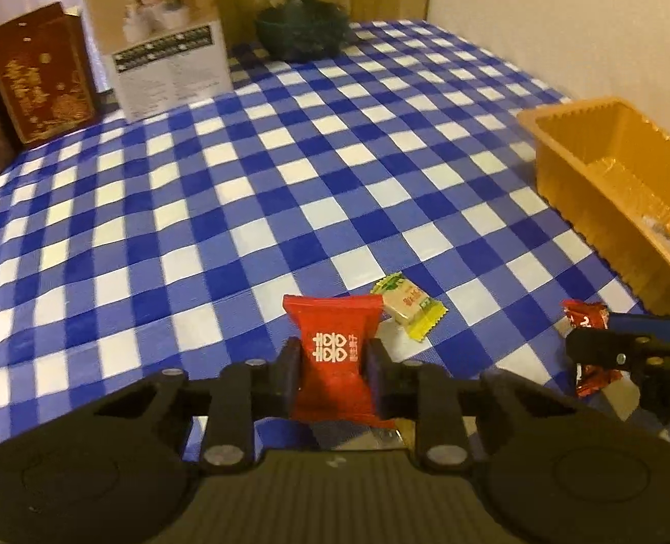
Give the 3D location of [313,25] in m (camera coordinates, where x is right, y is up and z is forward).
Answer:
(-0.027, 0.304, 0.400)

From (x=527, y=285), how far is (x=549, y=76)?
38.7 centimetres

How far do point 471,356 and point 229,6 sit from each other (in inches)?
20.74

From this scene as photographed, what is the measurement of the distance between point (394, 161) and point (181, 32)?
0.854ft

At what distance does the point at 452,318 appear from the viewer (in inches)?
8.85

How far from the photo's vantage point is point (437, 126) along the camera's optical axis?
0.353m

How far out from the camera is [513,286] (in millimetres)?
238

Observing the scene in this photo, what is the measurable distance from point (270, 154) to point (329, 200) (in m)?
0.082

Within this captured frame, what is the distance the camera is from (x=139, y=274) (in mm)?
244

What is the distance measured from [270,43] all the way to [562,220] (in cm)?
40.1

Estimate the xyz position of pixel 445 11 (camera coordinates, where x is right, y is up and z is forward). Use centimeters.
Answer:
(19.8, 45.9, 54.0)

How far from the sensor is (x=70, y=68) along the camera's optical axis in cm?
30.5

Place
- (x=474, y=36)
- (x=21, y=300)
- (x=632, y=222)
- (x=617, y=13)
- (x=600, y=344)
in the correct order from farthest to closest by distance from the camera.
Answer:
(x=474, y=36) → (x=617, y=13) → (x=21, y=300) → (x=632, y=222) → (x=600, y=344)

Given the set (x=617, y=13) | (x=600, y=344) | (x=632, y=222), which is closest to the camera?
(x=600, y=344)

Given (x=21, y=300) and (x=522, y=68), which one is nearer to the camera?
(x=21, y=300)

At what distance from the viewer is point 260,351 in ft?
0.702

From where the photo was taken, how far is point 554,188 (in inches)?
10.56

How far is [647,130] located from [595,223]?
18.6 cm

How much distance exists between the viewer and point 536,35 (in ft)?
1.353

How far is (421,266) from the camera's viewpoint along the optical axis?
0.249m

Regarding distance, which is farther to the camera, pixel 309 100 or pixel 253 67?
pixel 253 67

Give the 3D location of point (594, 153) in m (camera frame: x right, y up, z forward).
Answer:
(0.274, 0.121, 0.319)

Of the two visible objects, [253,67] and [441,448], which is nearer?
[441,448]
